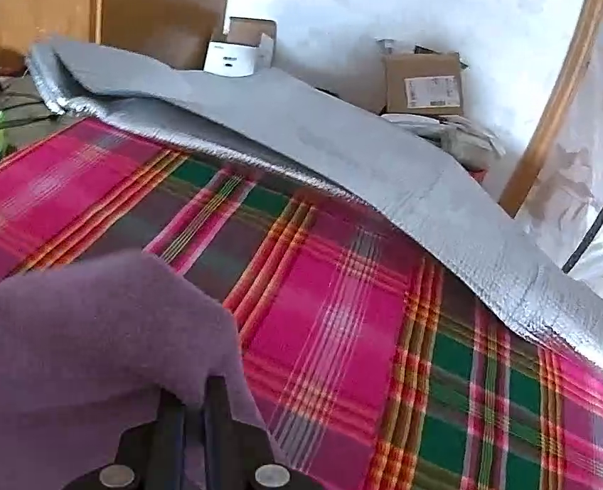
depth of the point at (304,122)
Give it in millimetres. 841 millimetres
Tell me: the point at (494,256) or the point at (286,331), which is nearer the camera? The point at (286,331)
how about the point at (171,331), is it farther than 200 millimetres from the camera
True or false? False
